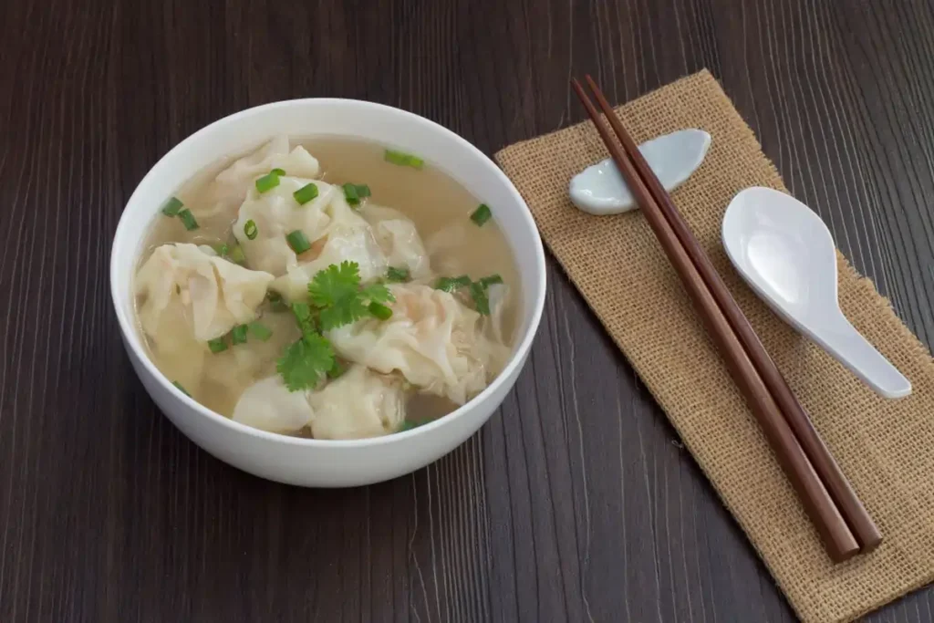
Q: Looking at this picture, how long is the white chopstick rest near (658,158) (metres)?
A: Probably 0.061m.
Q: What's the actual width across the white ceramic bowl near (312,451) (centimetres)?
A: The white ceramic bowl near (312,451): about 14.7cm.
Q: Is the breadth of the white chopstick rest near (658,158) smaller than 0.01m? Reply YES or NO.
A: NO.
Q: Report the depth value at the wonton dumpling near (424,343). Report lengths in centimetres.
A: About 49.6cm from the camera.
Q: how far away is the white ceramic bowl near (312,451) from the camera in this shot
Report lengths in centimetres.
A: The camera is 45.6cm from the white ceramic bowl near (312,451).
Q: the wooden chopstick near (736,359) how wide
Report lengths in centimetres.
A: It's about 0.8cm across.
